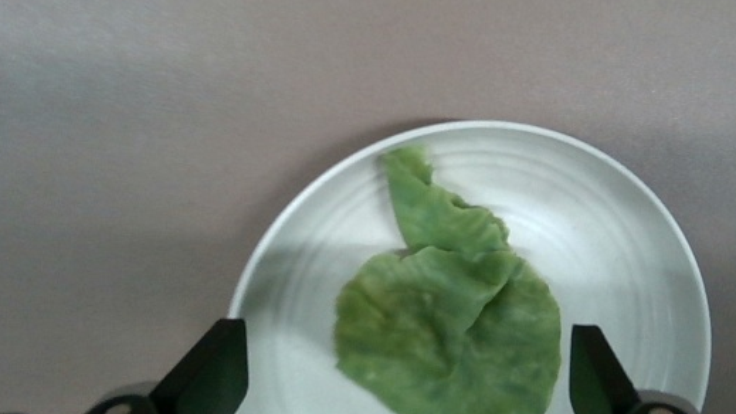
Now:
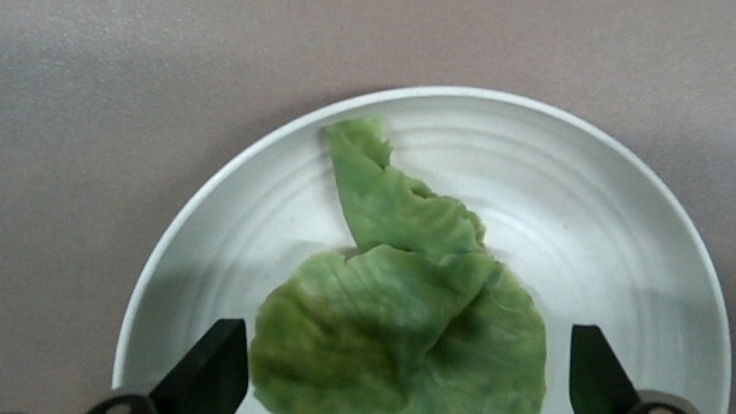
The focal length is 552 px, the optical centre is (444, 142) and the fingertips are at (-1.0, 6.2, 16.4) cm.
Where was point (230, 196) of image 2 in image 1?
[307, 212]
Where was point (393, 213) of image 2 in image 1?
[436, 221]
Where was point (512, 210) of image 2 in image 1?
[530, 215]
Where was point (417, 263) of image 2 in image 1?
[456, 260]
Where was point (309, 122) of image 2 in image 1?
[369, 153]
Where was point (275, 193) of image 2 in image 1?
[341, 207]
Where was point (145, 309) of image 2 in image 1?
[248, 300]
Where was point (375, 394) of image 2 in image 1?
[427, 364]
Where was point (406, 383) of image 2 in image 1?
[450, 355]
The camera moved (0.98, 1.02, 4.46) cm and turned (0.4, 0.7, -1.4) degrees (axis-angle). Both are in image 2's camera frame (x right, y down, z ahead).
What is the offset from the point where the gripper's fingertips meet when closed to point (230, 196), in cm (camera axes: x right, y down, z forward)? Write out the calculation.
In image 1: (307, 212)
Lens distortion: small
With the camera's turn undone = (307, 212) rotated by (-0.4, -0.7, 1.4) degrees = (298, 213)
Shift in x = 298 - 230 = 68 px
Pixels from centre = 298 - 444 = -146 px
Depth = (focal length * move right - pixels from centre * move ahead) / shift = (552 * 0.98 - (-146) * 4.46) / 68 = (540.96 - (-651.16)) / 68 = 1192.12 / 68 = 17.5 cm
Right of the camera = (x - centre x) * depth / focal length = (230 - 444) * 17.5 / 552 = -6.8 cm
Down from the camera = (y - centre y) * depth / focal length = (196 - 142) * 17.5 / 552 = 1.7 cm
From the fingertips = (right, down, depth) - fingertips = (-6.8, 1.7, 17.5) - (-1.0, 6.2, 16.4) = (-5.8, -4.5, 1.1) cm
If I closed now, would that point be between the fingertips? no
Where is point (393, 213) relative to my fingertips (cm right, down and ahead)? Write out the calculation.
In image 1: (436, 221)
Lens distortion: small
With the camera's turn undone = (436, 221) rotated by (-0.4, -0.7, 1.4) degrees = (427, 225)
Shift in x = 427 - 393 = 34 px
Pixels from centre = 427 - 444 = -17 px
Depth = (focal length * move right - pixels from centre * move ahead) / shift = (552 * 0.98 - (-17) * 4.46) / 34 = (540.96 - (-75.82)) / 34 = 616.78 / 34 = 18.1 cm
Right of the camera = (x - centre x) * depth / focal length = (393 - 444) * 18.1 / 552 = -1.7 cm
Down from the camera = (y - centre y) * depth / focal length = (213 - 142) * 18.1 / 552 = 2.3 cm
From the fingertips = (right, down, depth) - fingertips = (-1.7, 2.3, 18.1) - (-1.0, 6.2, 16.4) = (-0.7, -3.9, 1.7) cm
If I closed now, would that point be between the fingertips? no
